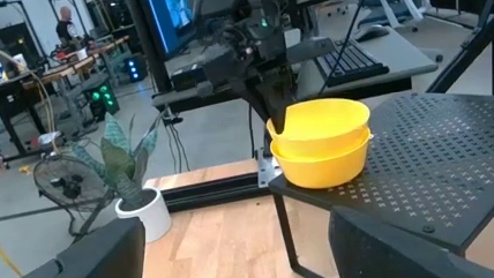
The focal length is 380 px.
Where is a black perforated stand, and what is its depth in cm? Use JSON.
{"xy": [462, 144], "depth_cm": 43.5}
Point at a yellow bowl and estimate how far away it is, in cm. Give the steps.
Pixel: (328, 115)
Edge pixels: (268, 129), (366, 129)
Span in pixels = 366 - 268 = 98 px
Real span ≈ 12.2 cm
Distance = focal length × real span / span in pixels = 380 × 12.2 / 98 = 47.3 cm
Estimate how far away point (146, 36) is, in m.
1.065
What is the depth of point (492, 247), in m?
0.480
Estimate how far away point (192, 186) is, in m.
0.845
